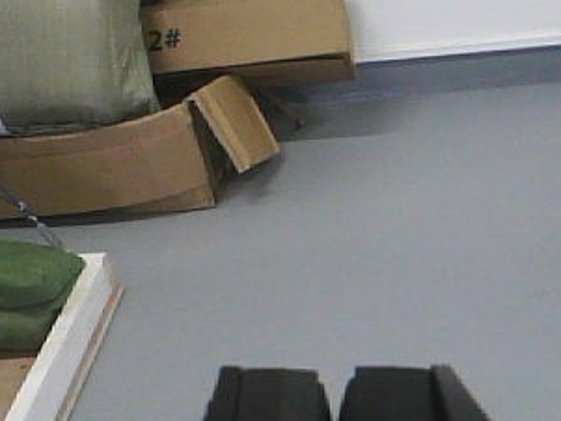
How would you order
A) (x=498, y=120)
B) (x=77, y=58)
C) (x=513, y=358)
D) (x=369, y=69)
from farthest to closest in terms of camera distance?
(x=369, y=69) > (x=498, y=120) > (x=77, y=58) > (x=513, y=358)

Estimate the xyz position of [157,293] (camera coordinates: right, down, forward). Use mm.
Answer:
(-241, 163, 1838)

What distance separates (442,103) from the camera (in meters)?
2.437

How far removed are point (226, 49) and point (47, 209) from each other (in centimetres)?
54.7

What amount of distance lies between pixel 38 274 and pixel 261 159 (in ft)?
2.157

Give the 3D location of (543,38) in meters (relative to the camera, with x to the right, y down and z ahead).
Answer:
(0.691, -0.454, 2.389)

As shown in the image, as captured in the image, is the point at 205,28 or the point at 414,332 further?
the point at 205,28

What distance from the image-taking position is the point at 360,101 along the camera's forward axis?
252.6 centimetres

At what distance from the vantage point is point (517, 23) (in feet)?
7.790

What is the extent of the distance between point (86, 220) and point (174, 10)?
0.538 metres

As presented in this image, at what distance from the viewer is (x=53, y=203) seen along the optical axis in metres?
2.095

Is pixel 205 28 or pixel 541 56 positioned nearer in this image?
pixel 205 28

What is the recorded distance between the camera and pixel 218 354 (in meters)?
1.599

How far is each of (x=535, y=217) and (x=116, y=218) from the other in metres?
0.934

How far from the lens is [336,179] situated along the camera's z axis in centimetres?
214.1

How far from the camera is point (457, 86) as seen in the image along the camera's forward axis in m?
2.478

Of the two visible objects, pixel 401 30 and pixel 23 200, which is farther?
pixel 401 30

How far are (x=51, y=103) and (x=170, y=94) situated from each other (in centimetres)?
35.5

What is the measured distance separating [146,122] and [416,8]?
836 mm

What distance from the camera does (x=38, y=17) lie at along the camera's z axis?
1.917 m

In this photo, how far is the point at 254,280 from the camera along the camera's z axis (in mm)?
1825

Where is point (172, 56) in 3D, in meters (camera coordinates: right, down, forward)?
(-0.253, -0.363, 2.185)

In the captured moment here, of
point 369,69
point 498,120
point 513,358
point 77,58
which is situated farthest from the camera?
point 369,69
